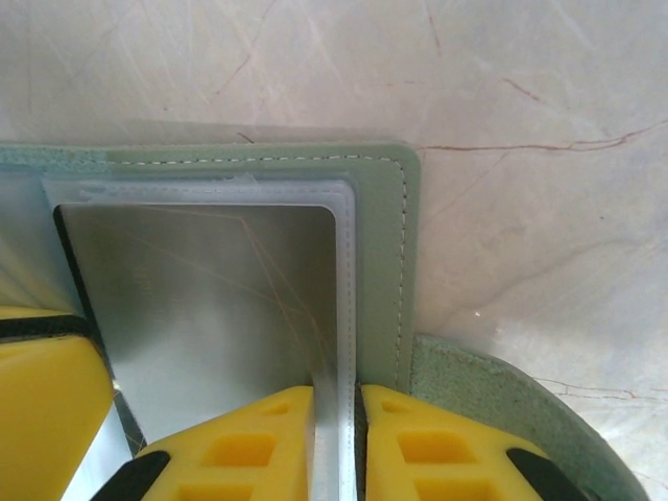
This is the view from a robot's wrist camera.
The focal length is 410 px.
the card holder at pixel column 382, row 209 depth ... 0.08 m
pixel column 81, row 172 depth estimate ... 0.08 m
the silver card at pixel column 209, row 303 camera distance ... 0.09 m
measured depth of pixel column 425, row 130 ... 0.07 m
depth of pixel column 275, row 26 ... 0.07 m
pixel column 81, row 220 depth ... 0.09 m
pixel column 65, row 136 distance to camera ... 0.08 m
